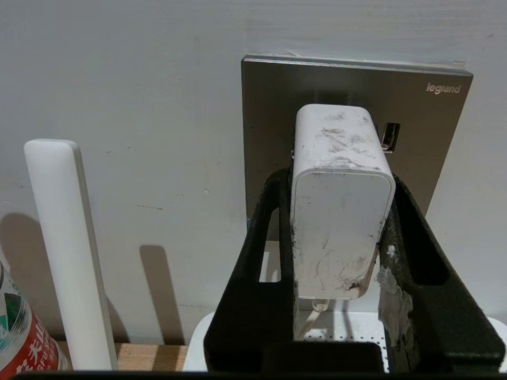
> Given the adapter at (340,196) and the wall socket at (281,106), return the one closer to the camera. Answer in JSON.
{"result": "adapter"}
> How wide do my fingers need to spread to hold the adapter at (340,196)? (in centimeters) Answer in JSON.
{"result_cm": 3.0}
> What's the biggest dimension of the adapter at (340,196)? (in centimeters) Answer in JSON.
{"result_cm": 7.1}
